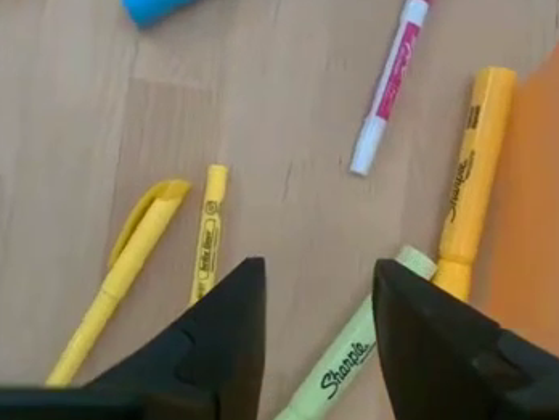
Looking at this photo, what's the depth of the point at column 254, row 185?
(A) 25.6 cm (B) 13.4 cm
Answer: A
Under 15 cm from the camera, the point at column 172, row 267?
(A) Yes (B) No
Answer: B
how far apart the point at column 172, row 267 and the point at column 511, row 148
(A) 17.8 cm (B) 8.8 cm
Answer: A
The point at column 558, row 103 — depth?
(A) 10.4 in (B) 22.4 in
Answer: A
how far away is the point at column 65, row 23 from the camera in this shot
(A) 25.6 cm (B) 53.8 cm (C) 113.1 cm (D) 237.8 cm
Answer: A
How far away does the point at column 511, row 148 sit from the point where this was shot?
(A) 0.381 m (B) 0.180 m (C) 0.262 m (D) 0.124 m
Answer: C
